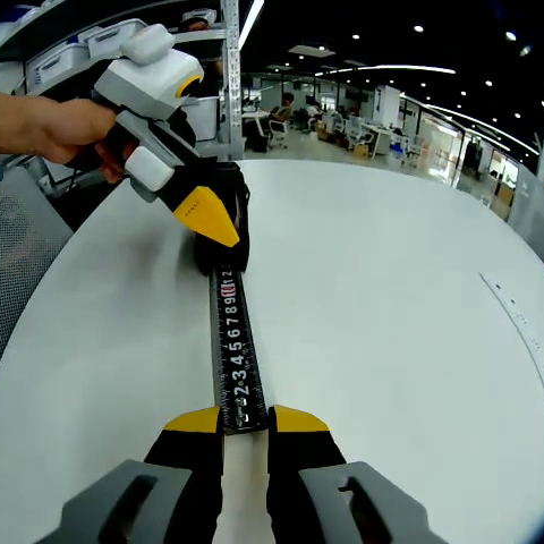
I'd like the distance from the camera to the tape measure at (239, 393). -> Looks like 11.5 centimetres.
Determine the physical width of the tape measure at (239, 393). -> That'd be about 2.4 centimetres.
